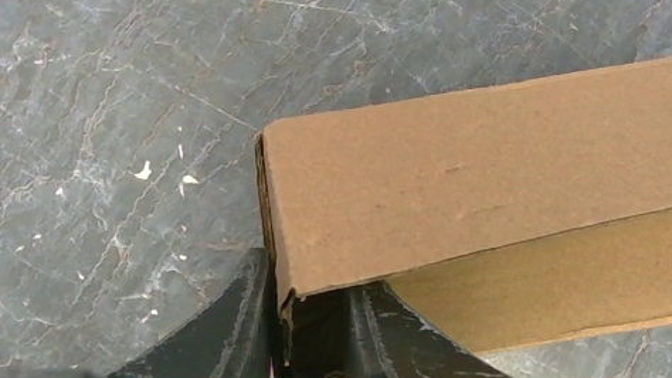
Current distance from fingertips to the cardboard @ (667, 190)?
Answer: The cardboard @ (667, 190) is 3.1 in away.
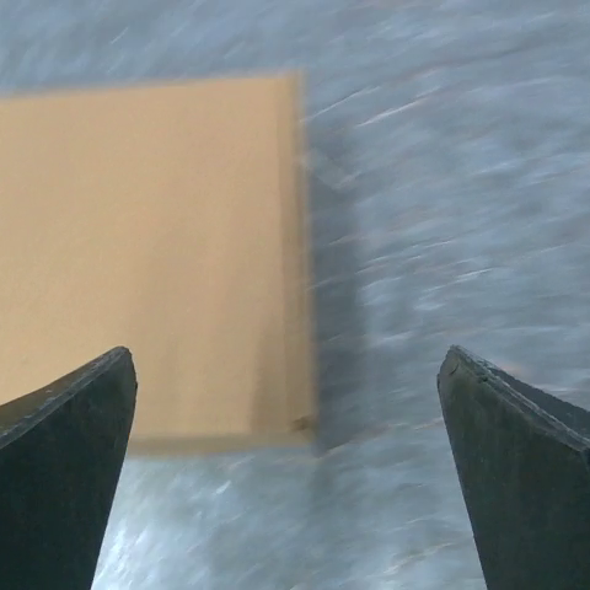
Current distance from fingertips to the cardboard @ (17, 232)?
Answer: The cardboard @ (17, 232) is 6.6 in away.
